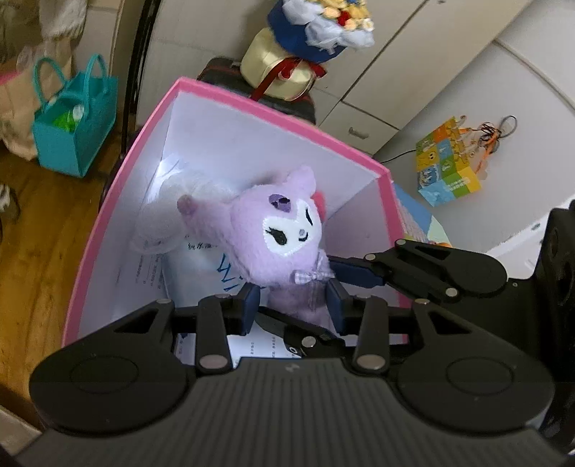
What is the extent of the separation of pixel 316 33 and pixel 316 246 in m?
0.479

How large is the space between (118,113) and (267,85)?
671 millimetres

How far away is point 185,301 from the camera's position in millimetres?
182

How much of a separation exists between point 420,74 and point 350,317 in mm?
1036

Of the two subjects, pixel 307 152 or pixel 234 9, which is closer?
pixel 307 152

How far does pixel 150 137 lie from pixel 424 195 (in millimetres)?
831

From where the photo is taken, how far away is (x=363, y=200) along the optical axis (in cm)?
26.1

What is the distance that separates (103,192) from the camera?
2.395 feet

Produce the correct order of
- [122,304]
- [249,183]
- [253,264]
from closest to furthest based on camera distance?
1. [253,264]
2. [122,304]
3. [249,183]

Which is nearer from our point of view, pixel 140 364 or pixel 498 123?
pixel 140 364

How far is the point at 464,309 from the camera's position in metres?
0.117

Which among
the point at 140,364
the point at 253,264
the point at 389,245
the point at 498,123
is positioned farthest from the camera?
the point at 498,123

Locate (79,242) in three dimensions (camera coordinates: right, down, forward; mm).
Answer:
(-698, 70, 684)

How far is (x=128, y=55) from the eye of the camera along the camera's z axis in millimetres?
765

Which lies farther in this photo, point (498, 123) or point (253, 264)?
point (498, 123)

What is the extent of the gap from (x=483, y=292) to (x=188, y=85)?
241 mm

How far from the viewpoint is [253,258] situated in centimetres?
13.6

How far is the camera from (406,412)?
0.042 meters

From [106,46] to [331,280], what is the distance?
1073 millimetres

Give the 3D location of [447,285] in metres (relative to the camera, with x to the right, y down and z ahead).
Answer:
(0.091, 0.037, 0.134)

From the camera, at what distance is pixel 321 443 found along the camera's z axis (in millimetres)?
36

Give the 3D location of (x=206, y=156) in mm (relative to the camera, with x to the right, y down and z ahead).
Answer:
(-77, -60, 233)

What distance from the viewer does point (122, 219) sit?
0.452 feet
